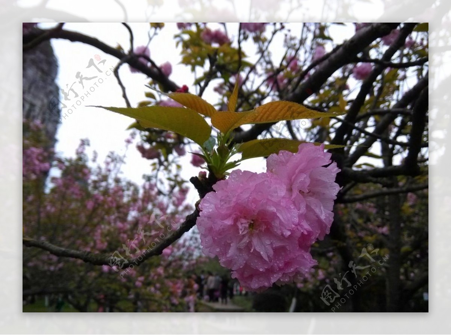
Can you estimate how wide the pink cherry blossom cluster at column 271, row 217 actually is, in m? 0.091 meters.
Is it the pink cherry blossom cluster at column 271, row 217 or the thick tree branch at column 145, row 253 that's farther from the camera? The thick tree branch.
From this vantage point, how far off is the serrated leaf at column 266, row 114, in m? 0.297 meters.
